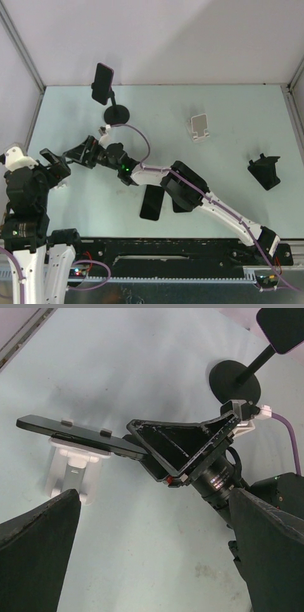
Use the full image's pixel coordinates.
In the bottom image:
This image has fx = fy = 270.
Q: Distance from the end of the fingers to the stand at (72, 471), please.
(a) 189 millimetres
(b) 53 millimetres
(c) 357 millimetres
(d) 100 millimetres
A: a
